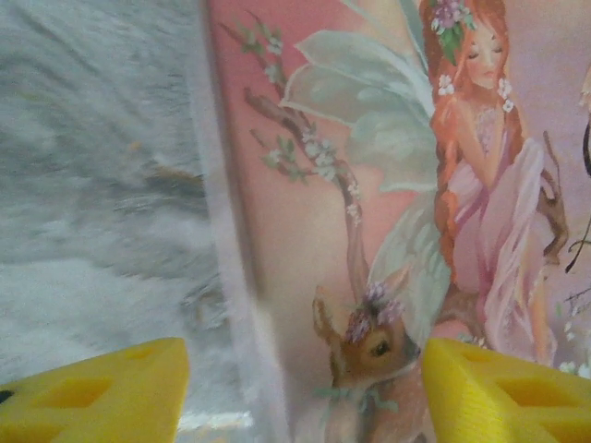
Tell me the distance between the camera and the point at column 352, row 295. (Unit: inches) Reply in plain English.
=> I'd say 3.6 inches.
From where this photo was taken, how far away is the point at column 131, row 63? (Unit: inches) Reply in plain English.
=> Estimated at 5.8 inches.
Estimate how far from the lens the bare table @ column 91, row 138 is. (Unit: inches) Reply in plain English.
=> Maybe 5.7 inches.
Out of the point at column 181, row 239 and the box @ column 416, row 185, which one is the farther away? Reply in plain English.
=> The point at column 181, row 239 is farther.
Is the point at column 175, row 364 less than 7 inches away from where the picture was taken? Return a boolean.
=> true
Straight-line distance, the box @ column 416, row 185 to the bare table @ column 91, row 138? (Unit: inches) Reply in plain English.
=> Looks like 4.9 inches.
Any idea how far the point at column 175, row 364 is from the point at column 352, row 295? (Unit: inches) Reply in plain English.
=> About 1.8 inches, straight-line.
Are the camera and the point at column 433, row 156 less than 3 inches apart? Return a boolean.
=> false
